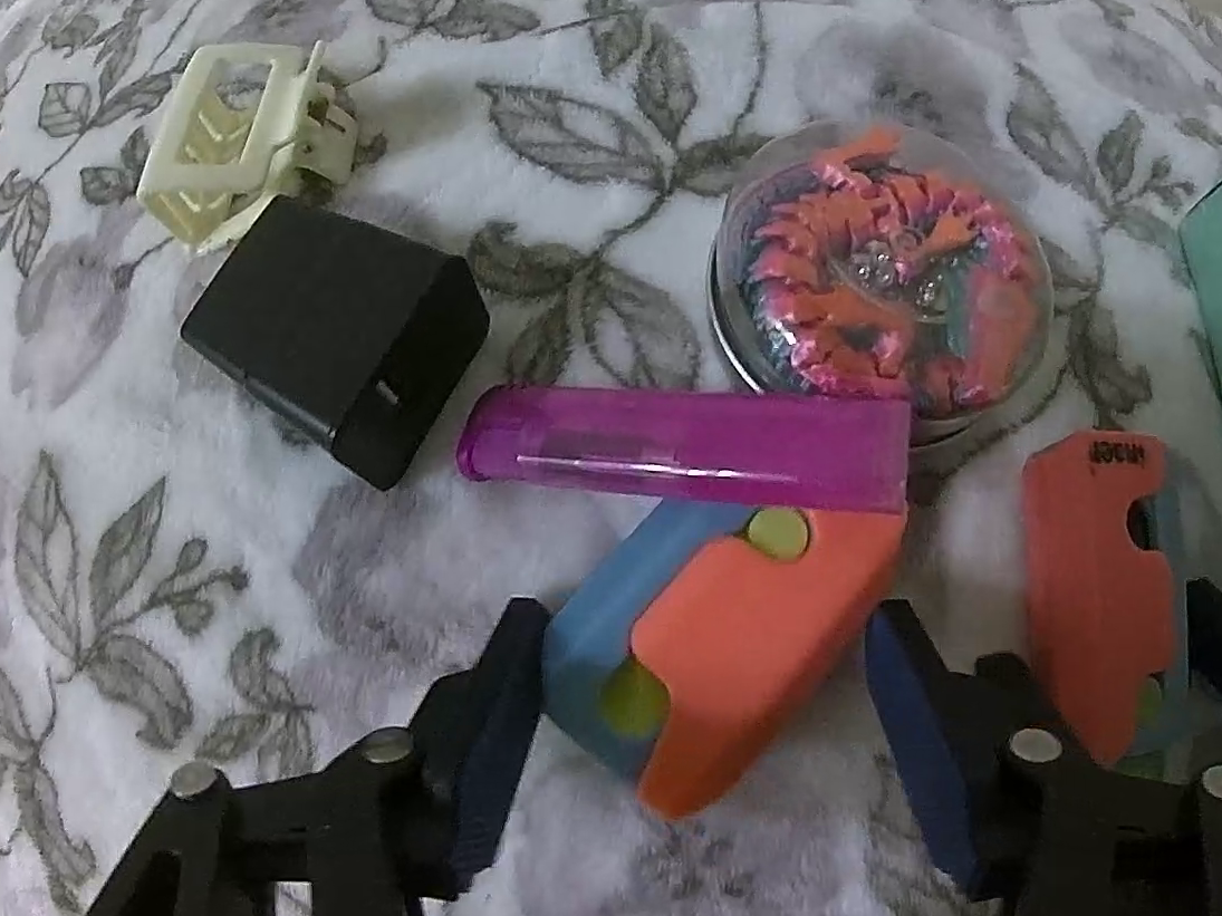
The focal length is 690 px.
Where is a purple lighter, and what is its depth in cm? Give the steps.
Position in the image: (790, 450)
Endpoints: (680, 496), (685, 391)
Size in pixels = √((685 − 680)² + (496 − 391)²) = 105 px
Actual size ≈ 1.8 cm
Depth = focal length × actual size / size in pixels = 690 × 1.8 / 105 = 11.8 cm
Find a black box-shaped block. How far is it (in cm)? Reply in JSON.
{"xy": [344, 324], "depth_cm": 10.6}
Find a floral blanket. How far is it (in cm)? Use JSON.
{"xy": [133, 520], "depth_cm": 11.5}
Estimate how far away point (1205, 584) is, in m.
0.129
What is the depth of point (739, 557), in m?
0.111
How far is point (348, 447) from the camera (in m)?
0.106
